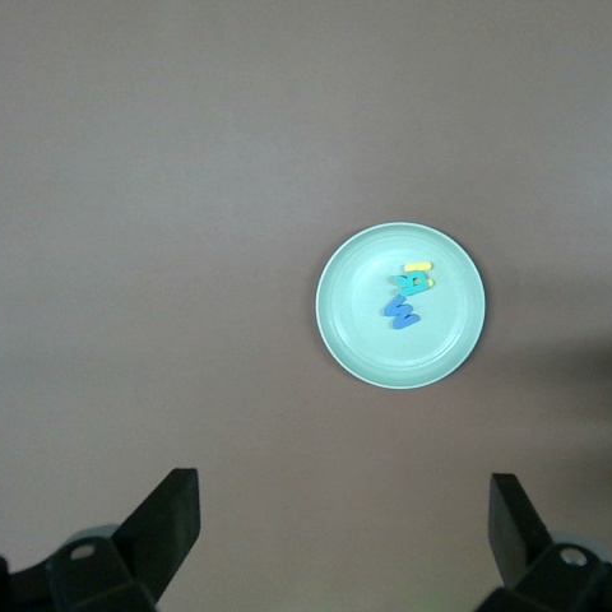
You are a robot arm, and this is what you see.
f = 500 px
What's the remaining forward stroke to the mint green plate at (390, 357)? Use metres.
0.448 metres

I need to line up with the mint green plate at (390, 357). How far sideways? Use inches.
right: 1.1 inches

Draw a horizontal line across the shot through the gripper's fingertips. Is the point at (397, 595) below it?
yes

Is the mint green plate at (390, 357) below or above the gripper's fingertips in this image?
above

